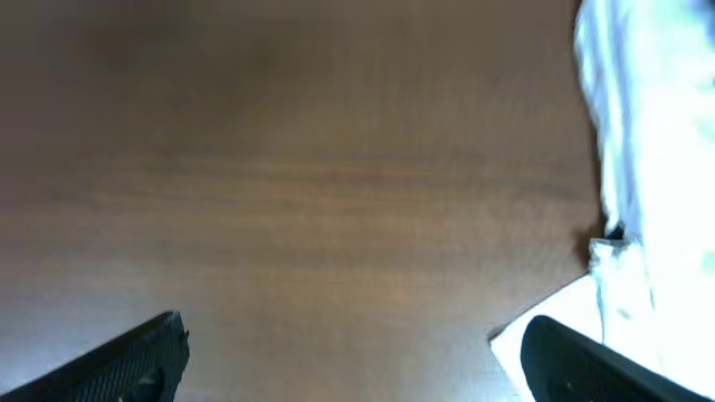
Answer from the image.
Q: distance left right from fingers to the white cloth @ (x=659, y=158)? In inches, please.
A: Right by 8.9 inches
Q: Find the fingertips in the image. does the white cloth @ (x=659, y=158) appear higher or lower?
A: Higher
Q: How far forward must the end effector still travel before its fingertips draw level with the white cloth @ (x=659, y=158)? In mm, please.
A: Approx. 186 millimeters
